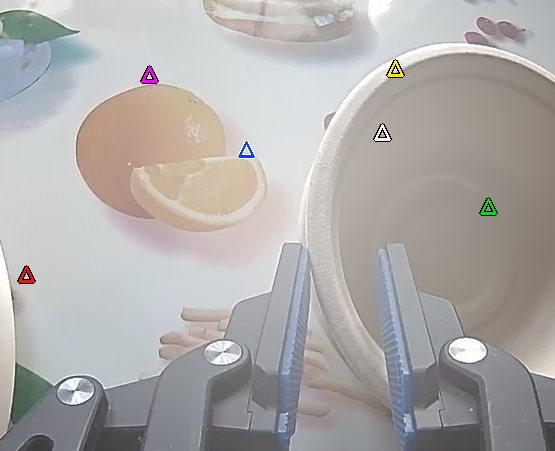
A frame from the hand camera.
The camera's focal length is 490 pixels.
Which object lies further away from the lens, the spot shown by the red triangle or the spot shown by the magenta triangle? spot shown by the magenta triangle
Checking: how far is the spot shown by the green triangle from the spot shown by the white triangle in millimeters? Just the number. 63
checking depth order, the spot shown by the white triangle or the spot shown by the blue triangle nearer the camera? spot shown by the white triangle
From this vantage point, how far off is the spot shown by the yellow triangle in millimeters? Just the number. 141
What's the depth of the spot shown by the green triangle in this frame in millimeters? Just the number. 183
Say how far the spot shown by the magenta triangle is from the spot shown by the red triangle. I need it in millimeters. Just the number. 105
